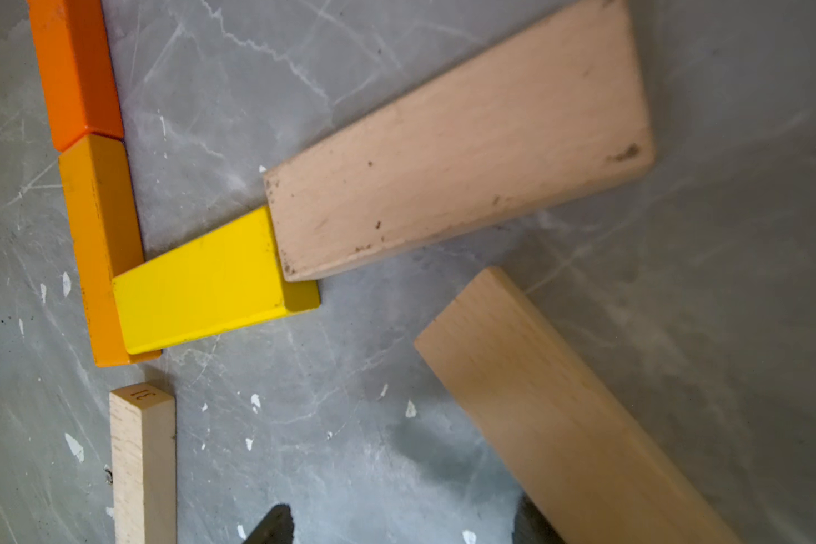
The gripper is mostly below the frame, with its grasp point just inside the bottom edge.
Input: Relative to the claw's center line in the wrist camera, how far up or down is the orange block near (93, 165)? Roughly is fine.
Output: up by 3 inches
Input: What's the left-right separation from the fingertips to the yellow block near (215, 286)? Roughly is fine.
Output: left by 2 inches
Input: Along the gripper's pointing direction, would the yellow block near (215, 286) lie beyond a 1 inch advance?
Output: yes
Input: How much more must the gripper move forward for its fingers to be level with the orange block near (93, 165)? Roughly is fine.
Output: 4 inches
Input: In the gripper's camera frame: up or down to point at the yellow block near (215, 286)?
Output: up
